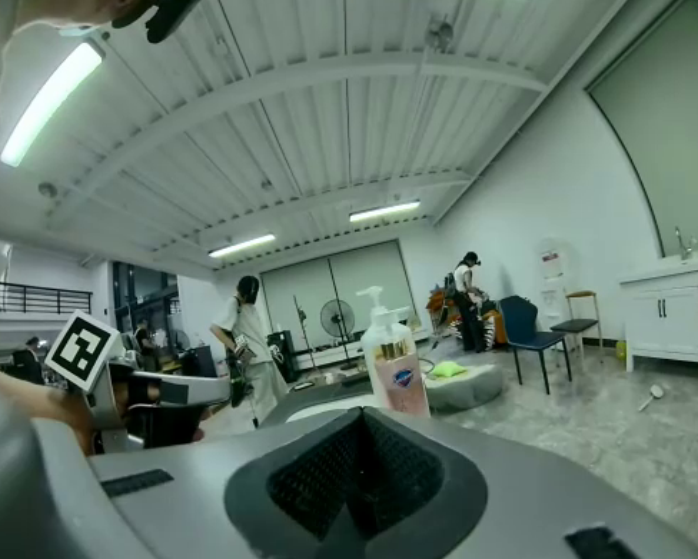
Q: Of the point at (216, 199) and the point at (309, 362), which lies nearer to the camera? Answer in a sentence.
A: For the point at (216, 199) versus the point at (309, 362), closer to the camera is the point at (216, 199).
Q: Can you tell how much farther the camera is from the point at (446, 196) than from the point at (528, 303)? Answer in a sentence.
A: Behind the point at (528, 303), at a greater camera distance, sits the point at (446, 196), by 2.31 m.
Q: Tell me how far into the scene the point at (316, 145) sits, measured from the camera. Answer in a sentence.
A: The estimated depth of the point at (316, 145) from the camera is 2.28 m.
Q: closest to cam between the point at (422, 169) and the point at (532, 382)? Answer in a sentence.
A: In the depth comparison of the point at (422, 169) and the point at (532, 382), the closer one is the point at (532, 382).
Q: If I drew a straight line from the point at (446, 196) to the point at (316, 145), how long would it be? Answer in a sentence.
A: The point at (446, 196) and the point at (316, 145) are 2.91 m apart.
